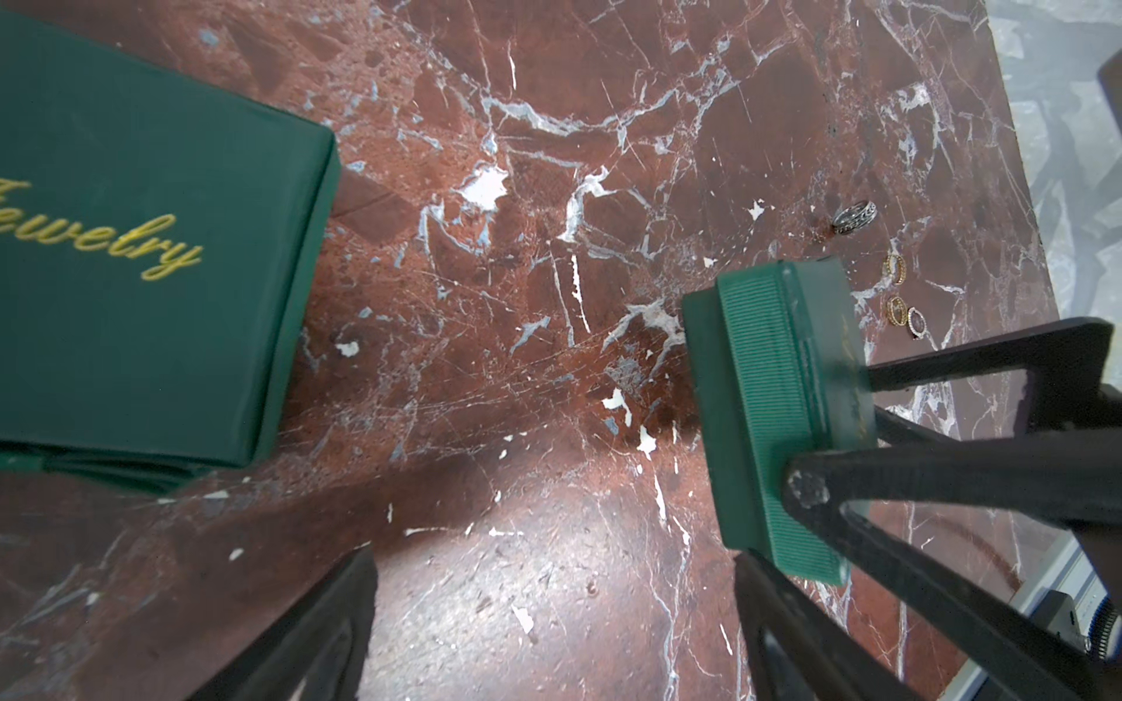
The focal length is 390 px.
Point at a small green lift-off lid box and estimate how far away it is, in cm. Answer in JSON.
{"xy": [177, 183], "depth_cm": 9.1}
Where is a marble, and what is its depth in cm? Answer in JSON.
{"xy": [586, 154], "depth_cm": 18.1}
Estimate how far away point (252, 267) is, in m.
0.096
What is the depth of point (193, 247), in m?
0.092
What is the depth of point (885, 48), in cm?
30.4
